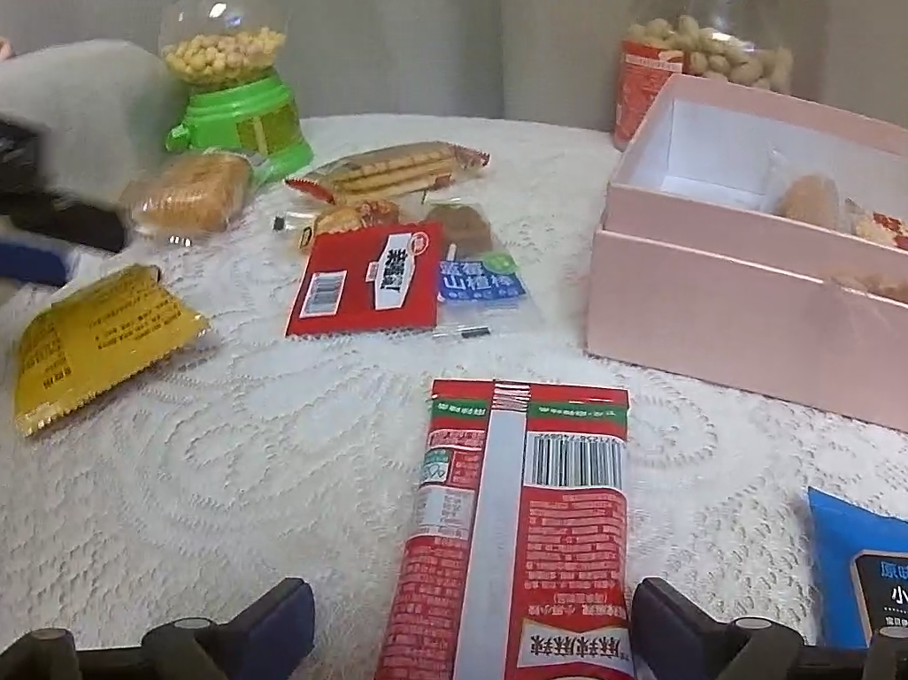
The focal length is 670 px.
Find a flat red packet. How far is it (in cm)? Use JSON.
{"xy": [365, 279], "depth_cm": 27.6}
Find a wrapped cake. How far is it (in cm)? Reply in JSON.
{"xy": [188, 191], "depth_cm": 31.0}
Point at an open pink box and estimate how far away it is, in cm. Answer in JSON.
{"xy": [817, 315], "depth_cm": 19.5}
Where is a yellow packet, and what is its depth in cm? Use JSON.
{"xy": [109, 332], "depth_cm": 23.7}
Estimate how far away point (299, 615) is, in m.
0.120
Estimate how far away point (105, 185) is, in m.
0.365
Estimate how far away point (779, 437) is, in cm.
21.1
